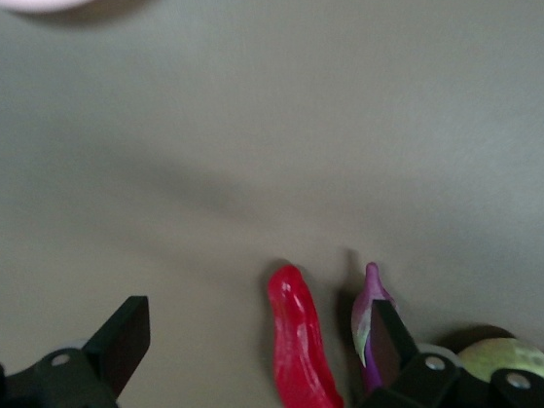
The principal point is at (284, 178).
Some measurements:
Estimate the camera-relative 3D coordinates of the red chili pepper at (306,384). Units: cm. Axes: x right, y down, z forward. 1.5, 14.5, 26.5
